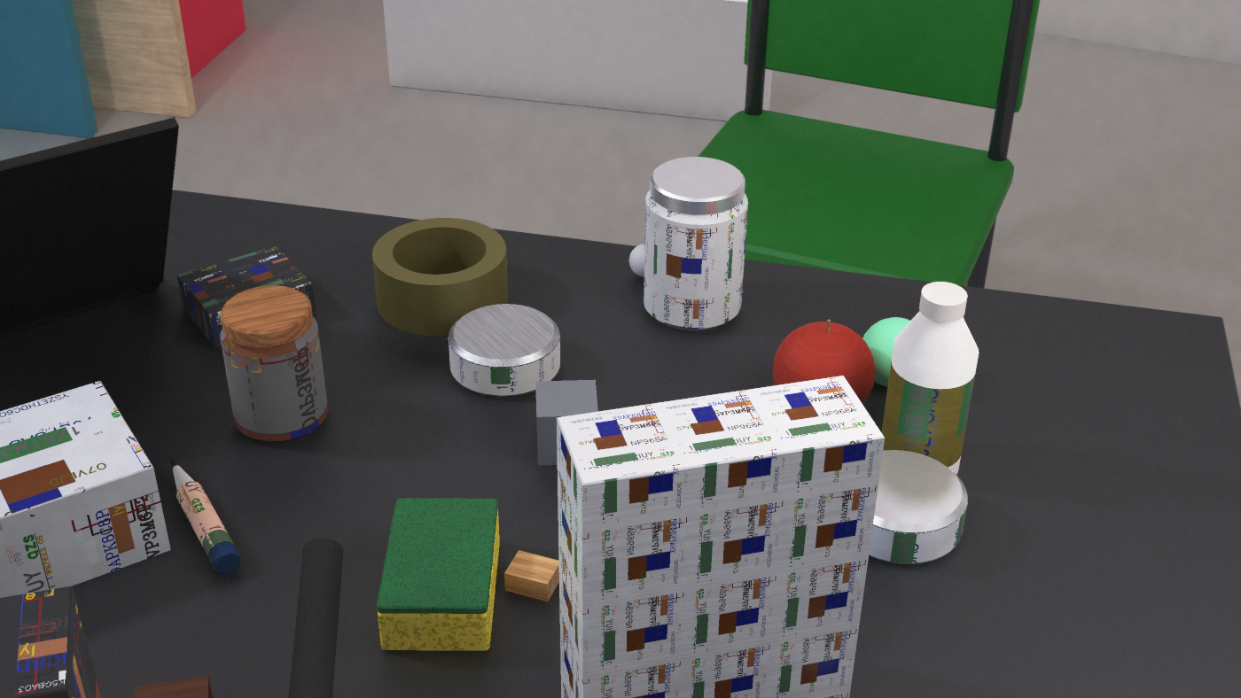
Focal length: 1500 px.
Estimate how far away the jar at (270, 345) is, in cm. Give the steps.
True size: about 11.1 cm
Endpoints: (261, 286), (287, 440)
Size in the image = sqrt((287 - 261)^2 + (440 - 286)^2) = 156 px
Distance = focal length * true size / size in the image = 1500 * 11.1 / 156 = 106.7 cm
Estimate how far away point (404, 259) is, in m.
1.248
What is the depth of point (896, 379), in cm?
101.9
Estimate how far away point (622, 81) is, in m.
3.371
